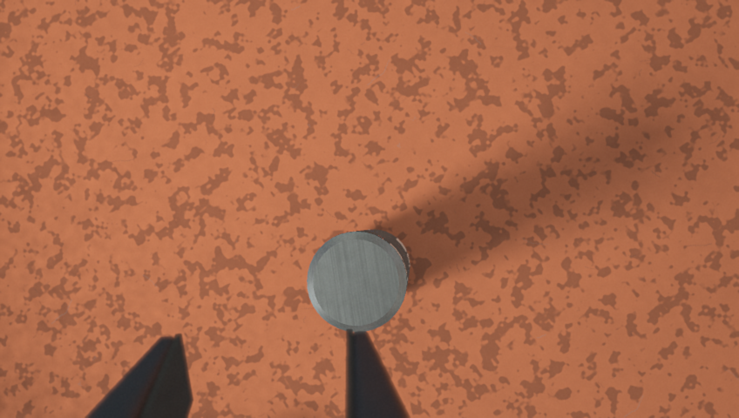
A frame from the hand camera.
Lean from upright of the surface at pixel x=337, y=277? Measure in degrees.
About 90 degrees
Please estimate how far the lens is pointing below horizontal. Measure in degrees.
About 85 degrees
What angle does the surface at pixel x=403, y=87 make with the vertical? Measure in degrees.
About 90 degrees
